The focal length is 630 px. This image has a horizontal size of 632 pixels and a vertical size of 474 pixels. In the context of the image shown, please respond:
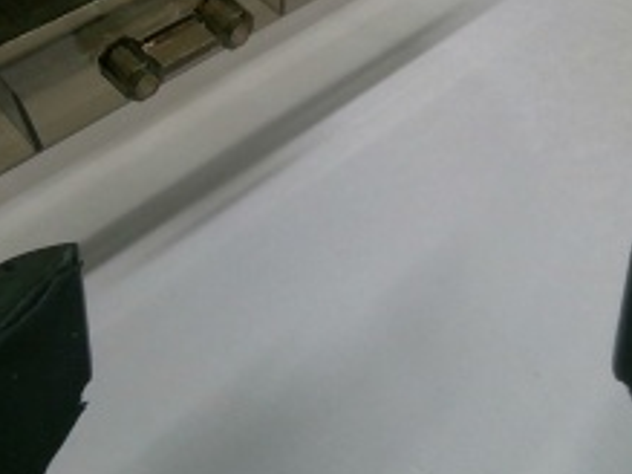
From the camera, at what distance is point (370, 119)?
0.191 m

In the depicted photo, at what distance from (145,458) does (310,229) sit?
0.229 ft

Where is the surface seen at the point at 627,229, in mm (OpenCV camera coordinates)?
(83, -2, 170)

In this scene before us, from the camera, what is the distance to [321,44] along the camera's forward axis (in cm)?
21.0

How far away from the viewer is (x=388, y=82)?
201 mm

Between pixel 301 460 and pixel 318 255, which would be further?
pixel 318 255

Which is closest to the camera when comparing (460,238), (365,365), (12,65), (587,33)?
(12,65)

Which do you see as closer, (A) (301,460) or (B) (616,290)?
(A) (301,460)

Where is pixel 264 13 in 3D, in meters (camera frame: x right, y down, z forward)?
(-0.013, -0.057, 0.160)

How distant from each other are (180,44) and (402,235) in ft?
0.242

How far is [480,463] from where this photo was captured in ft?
0.441

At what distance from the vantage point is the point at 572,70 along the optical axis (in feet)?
0.674

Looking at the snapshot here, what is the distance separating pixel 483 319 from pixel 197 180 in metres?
0.085

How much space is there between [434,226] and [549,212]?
0.032m

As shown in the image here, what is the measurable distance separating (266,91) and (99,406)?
0.108m

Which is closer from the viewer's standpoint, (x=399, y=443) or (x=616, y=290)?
(x=399, y=443)

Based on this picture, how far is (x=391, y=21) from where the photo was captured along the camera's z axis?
0.715 feet

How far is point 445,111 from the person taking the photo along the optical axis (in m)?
0.194

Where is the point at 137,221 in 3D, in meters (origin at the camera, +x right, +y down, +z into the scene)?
(-0.049, -0.004, 0.168)

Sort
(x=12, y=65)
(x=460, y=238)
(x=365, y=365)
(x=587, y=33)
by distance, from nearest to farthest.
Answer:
(x=12, y=65)
(x=365, y=365)
(x=460, y=238)
(x=587, y=33)

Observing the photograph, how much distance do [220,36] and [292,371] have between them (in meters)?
0.078

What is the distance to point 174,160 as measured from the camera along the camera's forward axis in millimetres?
180

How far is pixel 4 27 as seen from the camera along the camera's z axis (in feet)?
0.627
